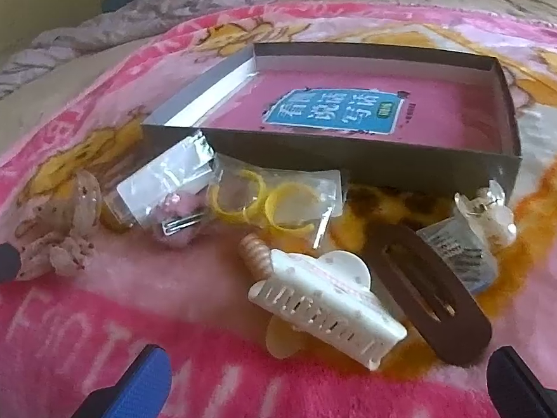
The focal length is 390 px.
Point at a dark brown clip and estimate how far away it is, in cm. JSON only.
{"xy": [433, 299], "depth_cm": 19.1}
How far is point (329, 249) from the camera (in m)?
0.24
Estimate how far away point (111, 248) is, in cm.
25.5
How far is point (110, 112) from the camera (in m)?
0.43
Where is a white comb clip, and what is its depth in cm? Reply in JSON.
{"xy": [324, 296], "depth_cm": 17.7}
